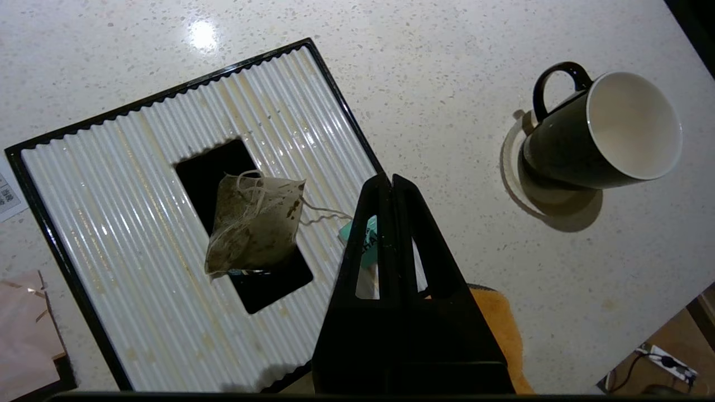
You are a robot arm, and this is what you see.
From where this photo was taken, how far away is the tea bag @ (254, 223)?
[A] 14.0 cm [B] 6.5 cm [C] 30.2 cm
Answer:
A
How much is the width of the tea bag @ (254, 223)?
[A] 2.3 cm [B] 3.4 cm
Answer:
B
